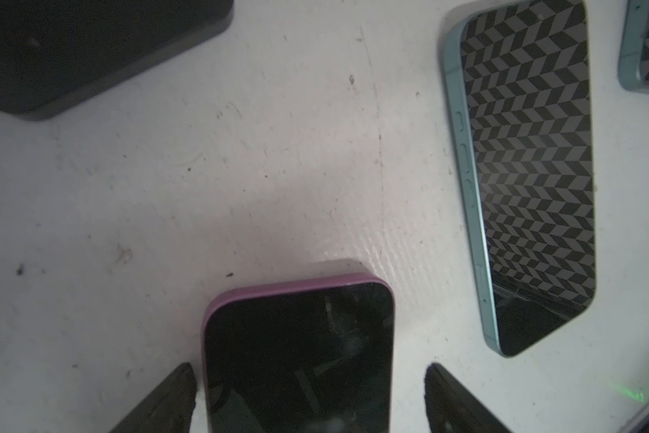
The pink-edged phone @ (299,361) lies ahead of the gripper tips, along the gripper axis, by 6 millimeters.
